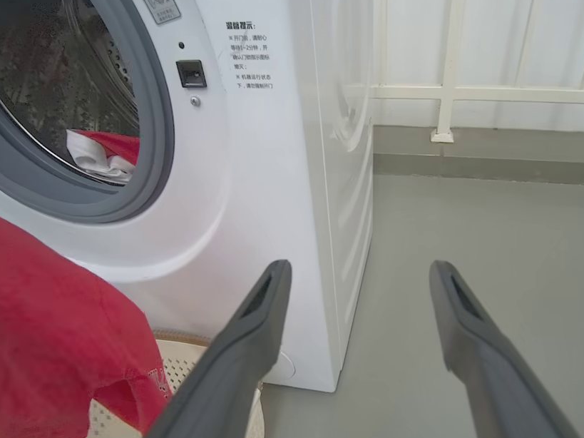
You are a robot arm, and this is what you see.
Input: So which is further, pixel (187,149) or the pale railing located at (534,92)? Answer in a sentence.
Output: Seen from the camera, of pixel (187,149) and the pale railing located at (534,92) the further one is the pale railing located at (534,92).
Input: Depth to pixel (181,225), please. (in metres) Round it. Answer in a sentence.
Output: Pixel (181,225) is at a depth of 0.41 m.
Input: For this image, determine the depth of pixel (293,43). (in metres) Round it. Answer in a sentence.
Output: Pixel (293,43) appears at a camera distance of 0.25 m.
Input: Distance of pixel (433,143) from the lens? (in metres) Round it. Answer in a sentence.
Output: Pixel (433,143) is at a depth of 1.08 m.
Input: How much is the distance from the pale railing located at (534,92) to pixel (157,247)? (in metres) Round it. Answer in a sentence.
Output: The distance from the pale railing located at (534,92) to pixel (157,247) is 1.05 m.
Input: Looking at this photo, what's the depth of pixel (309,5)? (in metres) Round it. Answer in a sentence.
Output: Pixel (309,5) sits 0.26 m from the camera.
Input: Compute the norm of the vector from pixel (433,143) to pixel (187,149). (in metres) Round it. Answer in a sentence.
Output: From pixel (433,143) to pixel (187,149) it is 0.93 m.
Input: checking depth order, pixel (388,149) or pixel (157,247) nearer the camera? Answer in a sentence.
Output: Of pixel (388,149) and pixel (157,247), the one in front from the camera's view is pixel (157,247).
